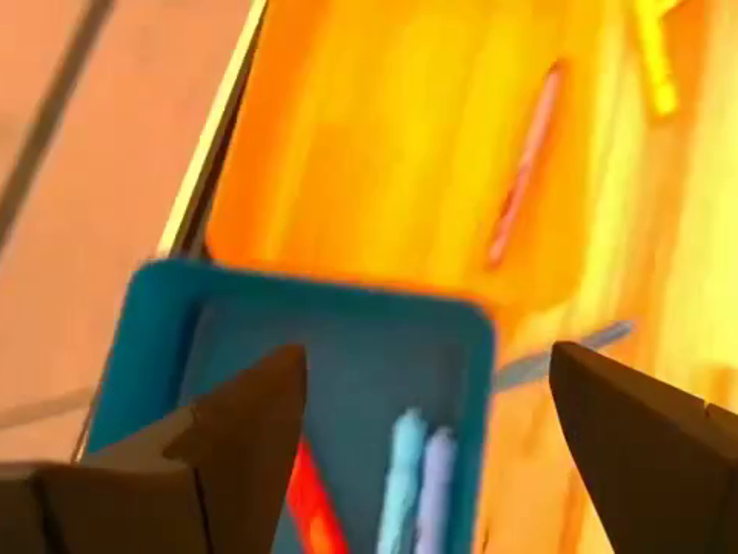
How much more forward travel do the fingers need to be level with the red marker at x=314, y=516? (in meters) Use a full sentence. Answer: Along the tool axis, the red marker at x=314, y=516 sits beyond the tool tip by 0.106 m.
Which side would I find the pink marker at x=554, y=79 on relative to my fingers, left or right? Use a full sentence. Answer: Relative to my fingers, the pink marker at x=554, y=79 is on my right.
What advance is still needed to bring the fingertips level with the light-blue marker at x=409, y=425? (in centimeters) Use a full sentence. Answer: Along the gripper's pointing direction, the light-blue marker at x=409, y=425 lies ahead of the fingertips by 13.9 cm.
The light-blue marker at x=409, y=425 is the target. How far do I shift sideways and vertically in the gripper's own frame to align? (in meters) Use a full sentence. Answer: In gripper coordinates, pointing the fingers straight at the light-blue marker at x=409, y=425 calls for a shift of 0.001 m right and 0.116 m down.
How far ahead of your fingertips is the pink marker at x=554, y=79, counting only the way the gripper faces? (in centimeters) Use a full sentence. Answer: Along the tool axis, the pink marker at x=554, y=79 sits beyond the tool tip by 25.3 cm.
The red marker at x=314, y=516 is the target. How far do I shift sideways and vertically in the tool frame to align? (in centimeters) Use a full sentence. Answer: The in-plane displacement from the gripper axis to the red marker at x=314, y=516 amounts to 5.0 cm left and 14.9 cm down.
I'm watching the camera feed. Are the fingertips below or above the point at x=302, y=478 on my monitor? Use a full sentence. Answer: The fingertips appear above the point at x=302, y=478 in the photo.
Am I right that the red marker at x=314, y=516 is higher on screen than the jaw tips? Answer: No.
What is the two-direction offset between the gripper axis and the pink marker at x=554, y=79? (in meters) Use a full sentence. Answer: To line the gripper up with the pink marker at x=554, y=79 in its own frame, it should move 0.097 m right and 0.069 m up.
